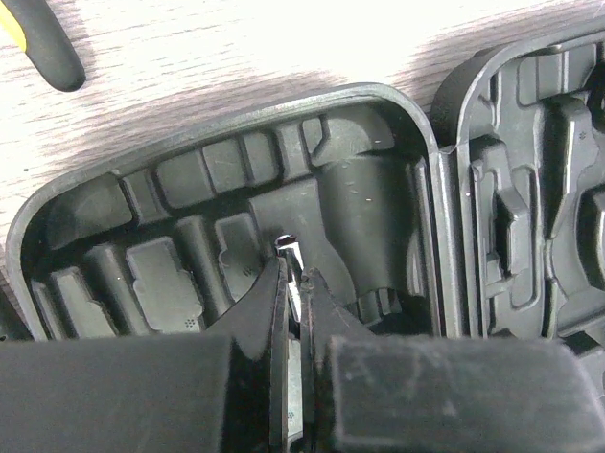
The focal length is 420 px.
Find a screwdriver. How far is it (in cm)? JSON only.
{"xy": [24, 14], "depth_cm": 11.3}
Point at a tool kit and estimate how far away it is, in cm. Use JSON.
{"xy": [498, 217], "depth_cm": 17.3}
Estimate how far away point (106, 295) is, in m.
0.130
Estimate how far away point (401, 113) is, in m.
0.141
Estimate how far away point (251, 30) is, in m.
0.146
